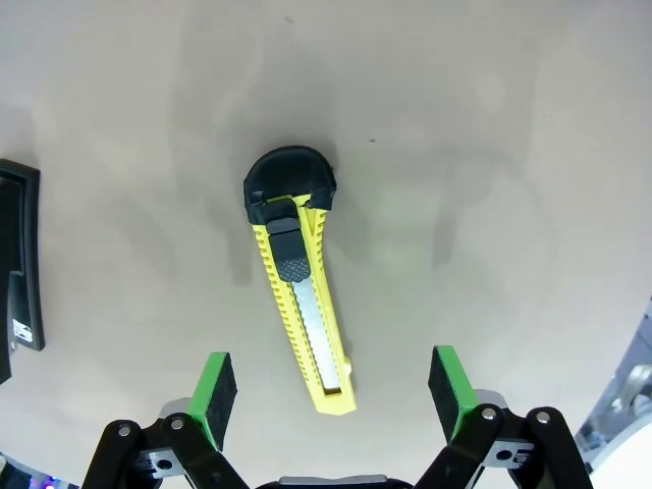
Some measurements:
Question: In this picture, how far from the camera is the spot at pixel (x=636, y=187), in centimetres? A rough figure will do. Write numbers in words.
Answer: sixteen centimetres

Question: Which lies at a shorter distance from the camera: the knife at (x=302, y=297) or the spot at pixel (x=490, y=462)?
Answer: the spot at pixel (x=490, y=462)

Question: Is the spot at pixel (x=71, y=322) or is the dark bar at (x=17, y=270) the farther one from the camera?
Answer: the spot at pixel (x=71, y=322)

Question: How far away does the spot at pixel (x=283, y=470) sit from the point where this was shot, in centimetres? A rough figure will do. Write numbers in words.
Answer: twenty-four centimetres

